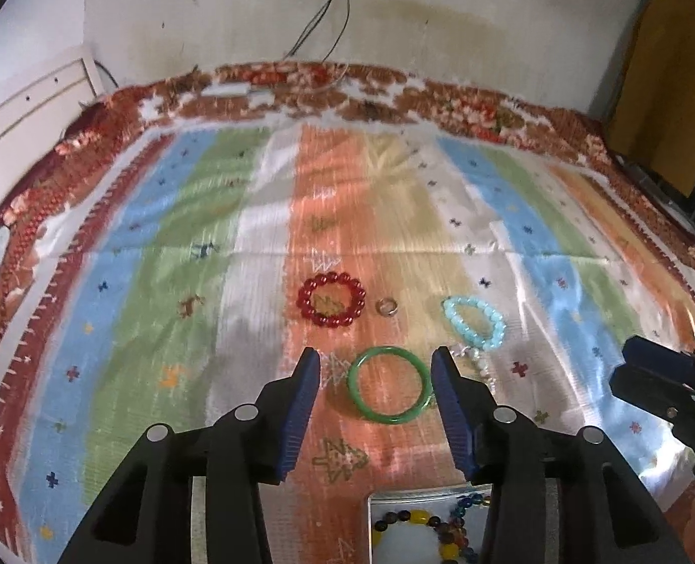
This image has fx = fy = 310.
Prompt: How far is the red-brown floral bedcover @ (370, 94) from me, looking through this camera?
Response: Somewhere near 0.775 m.

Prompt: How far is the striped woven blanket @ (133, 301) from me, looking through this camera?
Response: Somewhere near 0.285 m.

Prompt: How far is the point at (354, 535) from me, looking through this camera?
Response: Somewhere near 0.168 m.

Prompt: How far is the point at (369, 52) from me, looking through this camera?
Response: Somewhere near 0.817 m.

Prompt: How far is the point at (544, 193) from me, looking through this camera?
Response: Somewhere near 0.566 m.

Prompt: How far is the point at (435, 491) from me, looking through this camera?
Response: Somewhere near 0.189 m.

